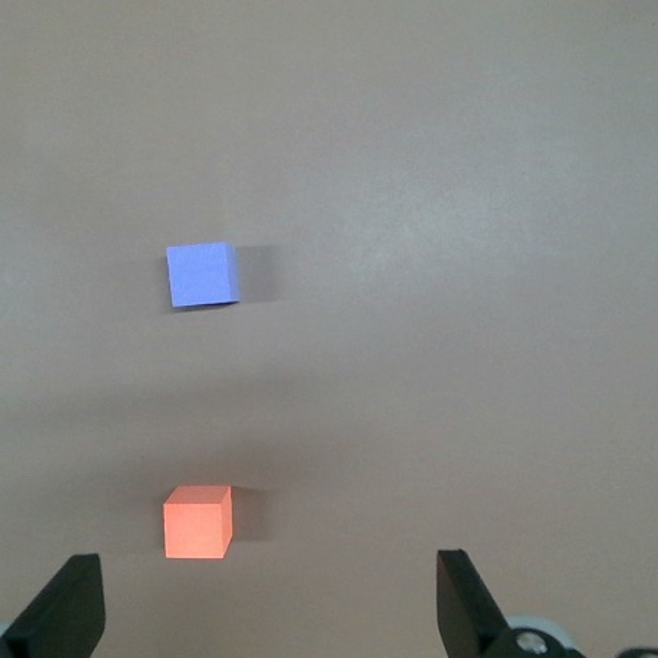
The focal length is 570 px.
I need to line up with the purple block seen at (200, 276). How far sideways?
=> left: 3.6 inches
How far ahead of the fingertips, in the direction they point, is the purple block seen at (200, 276)?
=> ~16.3 inches
